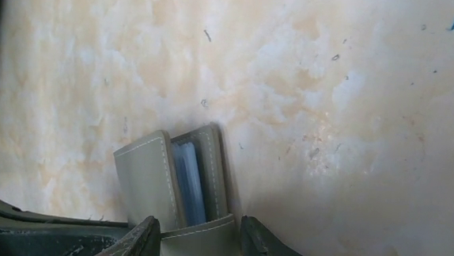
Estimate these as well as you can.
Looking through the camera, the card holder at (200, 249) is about 14 centimeters away.
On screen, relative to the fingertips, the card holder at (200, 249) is lower.
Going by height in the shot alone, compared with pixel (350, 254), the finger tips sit higher.
